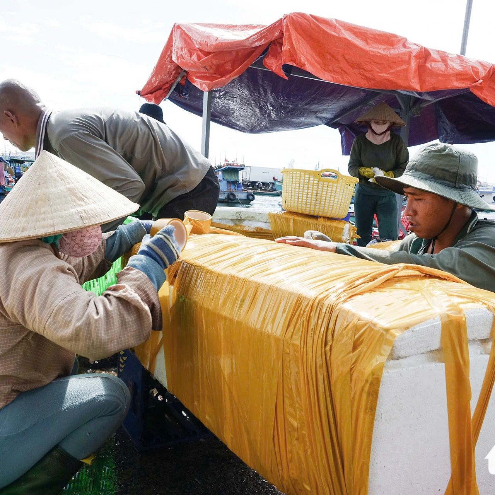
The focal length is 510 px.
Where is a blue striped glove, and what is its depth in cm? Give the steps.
Position in the image: (156, 255)
Edge pixels: (146, 275), (172, 226)
Span in pixels = √((172 − 146)² + (275 − 226)²) = 55 px
True span ≈ 14.4 cm
Distance = focal length × true span ÷ span in pixels = 510 × 14.4 ÷ 55 = 133.5 cm
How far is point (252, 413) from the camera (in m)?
1.129
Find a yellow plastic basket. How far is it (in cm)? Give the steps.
Position in the image: (317, 192)
Edge pixels: (282, 188), (352, 195)
Span in pixels = √((352 − 282)² + (195 − 188)²) = 70 px
True span ≈ 41.4 cm
Distance = focal length × true span ÷ span in pixels = 510 × 41.4 ÷ 70 = 301.6 cm
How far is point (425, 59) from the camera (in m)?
2.891
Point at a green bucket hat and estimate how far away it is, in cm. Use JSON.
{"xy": [441, 175], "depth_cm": 150.5}
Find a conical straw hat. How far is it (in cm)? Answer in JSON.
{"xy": [53, 203], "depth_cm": 123.6}
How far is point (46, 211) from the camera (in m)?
1.225
